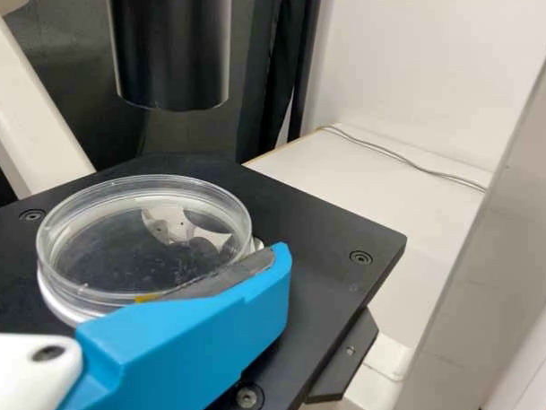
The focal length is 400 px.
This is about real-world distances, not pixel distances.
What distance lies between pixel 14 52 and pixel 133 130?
0.46 metres

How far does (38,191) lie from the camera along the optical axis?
0.24 metres

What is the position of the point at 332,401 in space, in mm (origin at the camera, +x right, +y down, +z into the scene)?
(24, 78, 161)

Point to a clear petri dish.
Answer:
(245, 217)

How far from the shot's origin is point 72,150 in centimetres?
25.7

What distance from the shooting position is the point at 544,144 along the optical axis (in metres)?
0.09

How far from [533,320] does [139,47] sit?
14.6 cm

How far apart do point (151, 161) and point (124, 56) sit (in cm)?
13.0

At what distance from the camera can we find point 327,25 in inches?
34.42

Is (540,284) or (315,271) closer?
(540,284)

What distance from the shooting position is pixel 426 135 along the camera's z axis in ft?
2.77

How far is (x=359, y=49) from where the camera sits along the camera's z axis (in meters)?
0.86

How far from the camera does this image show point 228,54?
161 millimetres

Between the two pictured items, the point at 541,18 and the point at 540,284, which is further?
the point at 541,18

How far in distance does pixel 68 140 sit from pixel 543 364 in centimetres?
27.2

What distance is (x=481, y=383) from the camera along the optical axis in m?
0.12

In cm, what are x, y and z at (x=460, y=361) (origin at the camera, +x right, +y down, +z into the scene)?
(5.7, 4.7, 12.3)

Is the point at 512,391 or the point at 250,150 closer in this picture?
the point at 512,391
